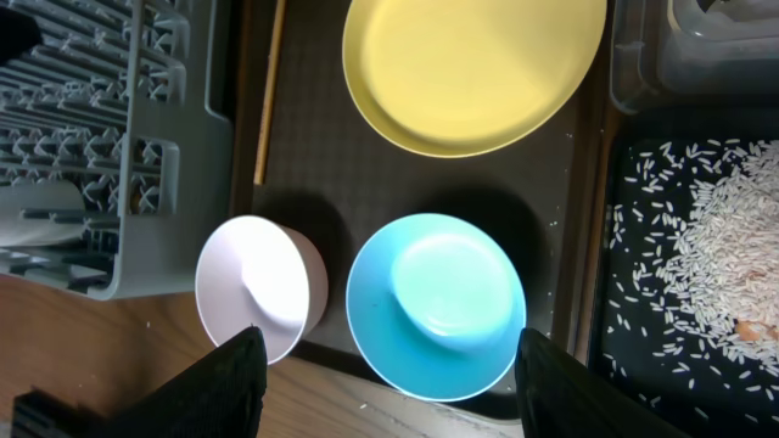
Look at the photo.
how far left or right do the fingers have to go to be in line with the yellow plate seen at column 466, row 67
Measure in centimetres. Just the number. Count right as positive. 5.8
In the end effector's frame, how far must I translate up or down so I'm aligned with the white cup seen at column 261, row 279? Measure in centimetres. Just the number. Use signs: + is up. -13.2
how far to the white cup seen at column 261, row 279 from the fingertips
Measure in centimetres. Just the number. 29.3
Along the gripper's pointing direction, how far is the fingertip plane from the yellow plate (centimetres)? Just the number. 23.7
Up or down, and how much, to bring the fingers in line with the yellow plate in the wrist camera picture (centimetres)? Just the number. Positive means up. 5.1
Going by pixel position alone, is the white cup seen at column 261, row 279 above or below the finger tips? above
